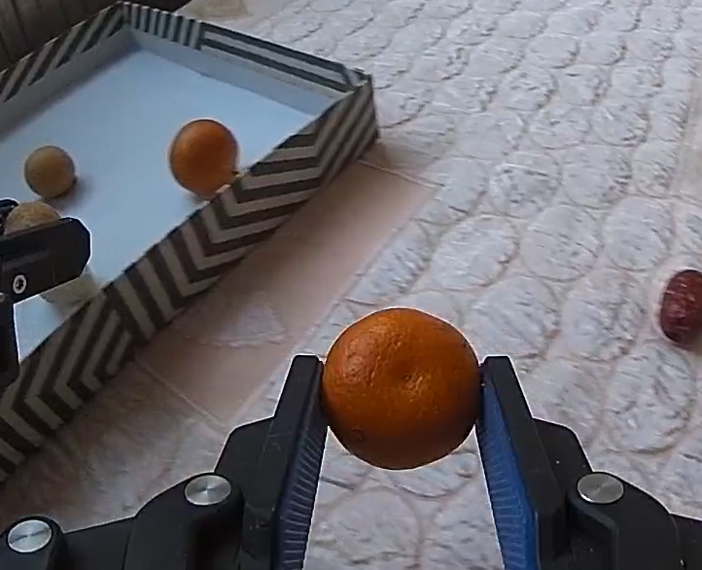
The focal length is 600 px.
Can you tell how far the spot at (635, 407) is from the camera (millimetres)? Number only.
179

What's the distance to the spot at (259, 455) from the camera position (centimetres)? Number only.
9.2

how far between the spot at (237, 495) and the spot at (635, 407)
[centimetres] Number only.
14.7

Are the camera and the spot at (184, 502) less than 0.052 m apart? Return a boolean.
False

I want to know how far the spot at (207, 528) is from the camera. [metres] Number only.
0.075

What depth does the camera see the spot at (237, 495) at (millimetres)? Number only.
81

